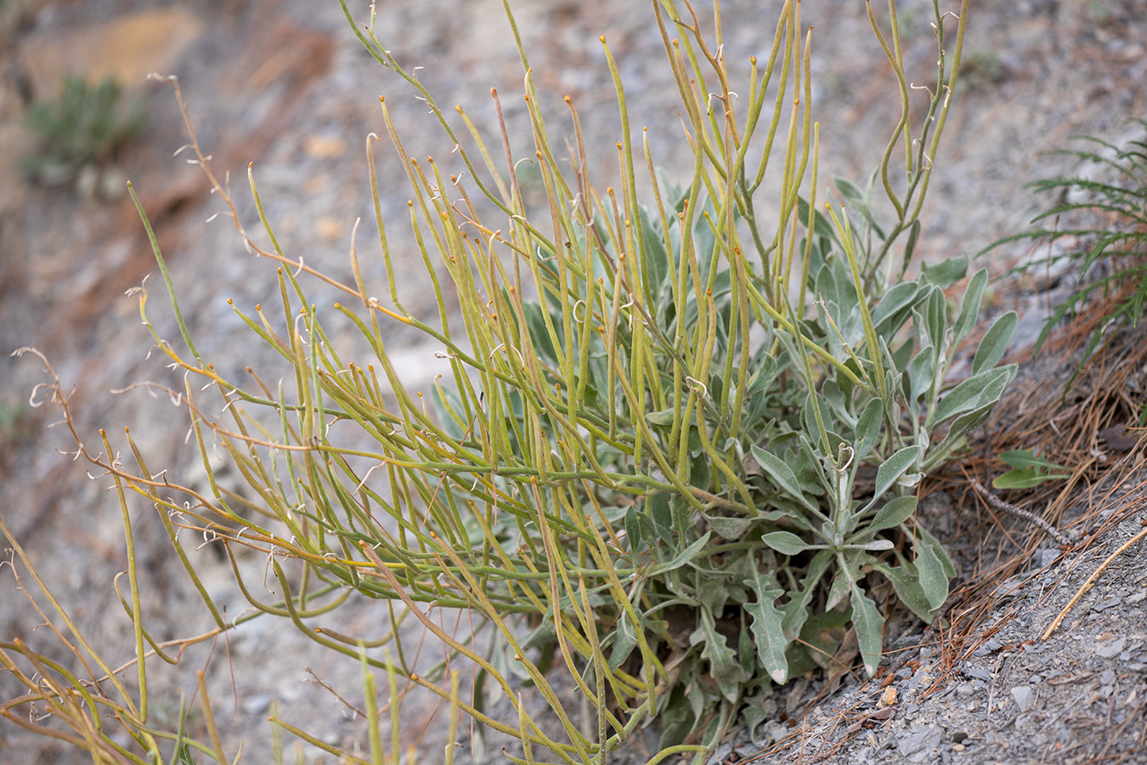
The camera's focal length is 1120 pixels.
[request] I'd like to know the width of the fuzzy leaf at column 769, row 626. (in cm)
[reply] 1.6 centimetres
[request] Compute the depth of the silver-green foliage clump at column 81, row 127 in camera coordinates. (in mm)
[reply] About 1375 millimetres.
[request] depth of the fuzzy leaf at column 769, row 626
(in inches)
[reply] Roughly 24.2 inches from the viewpoint.
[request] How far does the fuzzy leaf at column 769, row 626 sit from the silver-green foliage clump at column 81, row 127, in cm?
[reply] roughly 113.7 centimetres
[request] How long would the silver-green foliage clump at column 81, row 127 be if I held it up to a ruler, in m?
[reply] It comes to about 0.163 metres.
